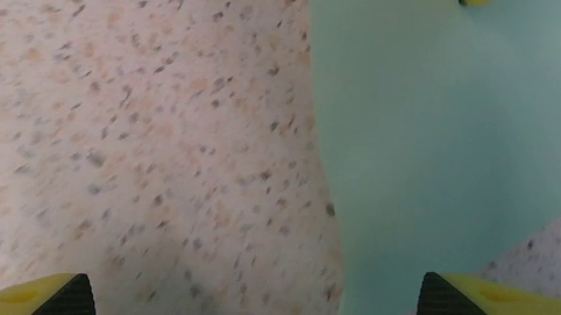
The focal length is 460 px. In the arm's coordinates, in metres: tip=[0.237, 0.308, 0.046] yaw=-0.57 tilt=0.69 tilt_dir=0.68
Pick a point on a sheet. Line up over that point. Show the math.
Sheet: pixel (457, 136)
Where the gripper would land: (221, 275)
Error right in the picture ≈ 0.080 m
Error up in the picture ≈ 0.043 m
Picture right, in the arm's axes = (cos(yaw), sin(yaw)) = (cos(-0.57), sin(-0.57)) = (0.842, -0.540)
Picture up, in the arm's axes = (-sin(yaw), cos(yaw)) = (0.540, 0.842)
Move = error right × picture right + error up × picture up = 0.080 × (0.842, -0.540) + 0.043 × (0.540, 0.842) = (0.091, -0.007) m
New position = tip + move = (0.237, 0.308) + (0.091, -0.007) = (0.328, 0.301) m
Length of the move = √(0.091² + (-0.007)²) = 0.091 m
Lined up before the move (within 0.02 m)? 0.091 ≥ 0.02, so no
